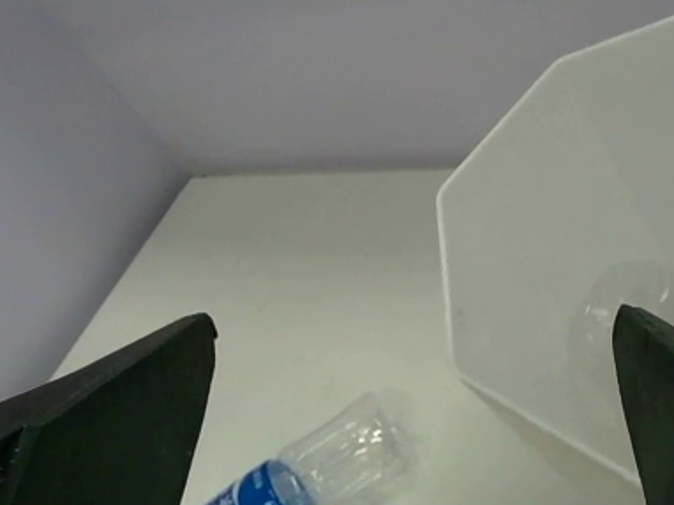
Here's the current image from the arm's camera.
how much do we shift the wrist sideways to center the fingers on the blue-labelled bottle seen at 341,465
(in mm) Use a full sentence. For the fingers to line up with the blue-labelled bottle seen at 341,465, the hand should shift 66 mm to the left.
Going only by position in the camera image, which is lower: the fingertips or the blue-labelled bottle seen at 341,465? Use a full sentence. In the camera image, the blue-labelled bottle seen at 341,465 appears lower than the fingertips.
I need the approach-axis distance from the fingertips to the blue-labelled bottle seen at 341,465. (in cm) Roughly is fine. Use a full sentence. Along the gripper's pointing direction, the blue-labelled bottle seen at 341,465 lies ahead of the fingertips by 12 cm.
